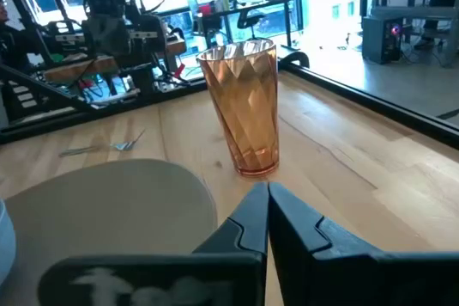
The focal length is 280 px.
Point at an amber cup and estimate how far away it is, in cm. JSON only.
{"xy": [238, 64], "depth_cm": 29.2}
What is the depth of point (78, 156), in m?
0.52
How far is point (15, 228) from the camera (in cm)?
35.8
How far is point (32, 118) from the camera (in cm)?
72.0
